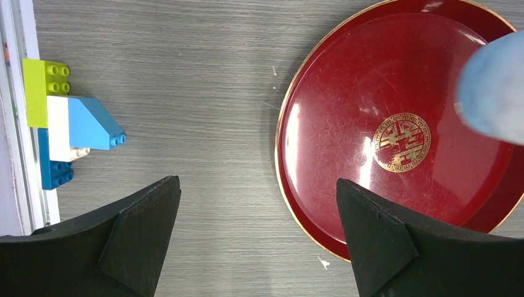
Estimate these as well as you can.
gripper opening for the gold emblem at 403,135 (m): 0.069
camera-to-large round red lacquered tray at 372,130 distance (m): 0.305
